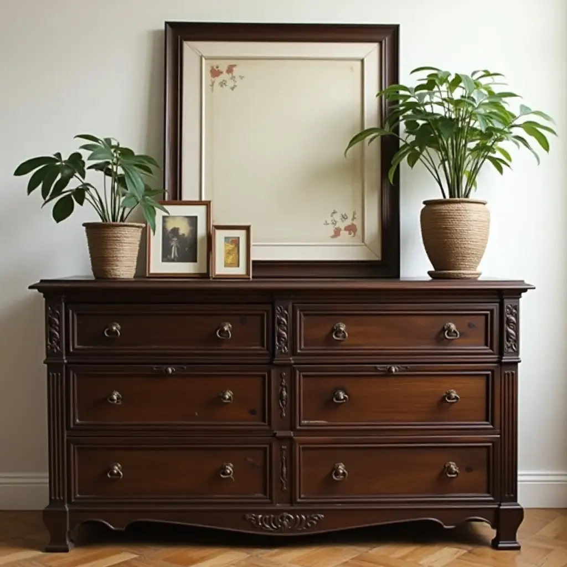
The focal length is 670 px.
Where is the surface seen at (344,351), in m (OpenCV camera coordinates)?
(0.20, 0.23, 2.24)

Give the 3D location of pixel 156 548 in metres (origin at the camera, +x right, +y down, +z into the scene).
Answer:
(-0.43, 0.91, 2.30)

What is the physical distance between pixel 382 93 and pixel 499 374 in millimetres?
1087

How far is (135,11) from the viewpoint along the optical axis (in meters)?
2.68

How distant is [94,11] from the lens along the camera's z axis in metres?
2.68

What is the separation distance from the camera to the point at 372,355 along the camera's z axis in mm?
2242

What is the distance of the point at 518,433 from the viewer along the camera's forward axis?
108 inches

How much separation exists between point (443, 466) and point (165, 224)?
130 cm

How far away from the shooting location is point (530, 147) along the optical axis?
2.45 meters

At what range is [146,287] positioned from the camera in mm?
2176

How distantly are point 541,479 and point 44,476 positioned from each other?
6.63 feet

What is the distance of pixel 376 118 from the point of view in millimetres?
2666

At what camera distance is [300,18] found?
2.68 m

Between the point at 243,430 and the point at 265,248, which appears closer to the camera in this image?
the point at 243,430

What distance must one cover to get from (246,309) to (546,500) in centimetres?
151

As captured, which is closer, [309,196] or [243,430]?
[243,430]

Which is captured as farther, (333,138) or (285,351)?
(333,138)

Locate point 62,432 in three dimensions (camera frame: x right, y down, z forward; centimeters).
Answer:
(-74, 50, 225)

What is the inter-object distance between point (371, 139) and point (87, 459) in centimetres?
156

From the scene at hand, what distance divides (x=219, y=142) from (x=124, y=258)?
2.07ft

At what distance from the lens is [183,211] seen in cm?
247
